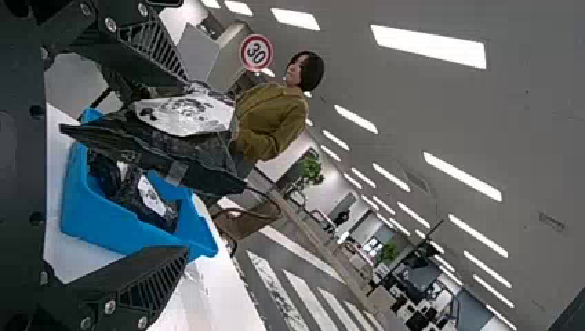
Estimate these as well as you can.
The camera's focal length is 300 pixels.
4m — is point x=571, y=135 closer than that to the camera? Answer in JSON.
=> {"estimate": true}
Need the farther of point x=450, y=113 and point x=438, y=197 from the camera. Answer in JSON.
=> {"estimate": "point x=438, y=197"}
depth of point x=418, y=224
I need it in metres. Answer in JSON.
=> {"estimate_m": 7.46}
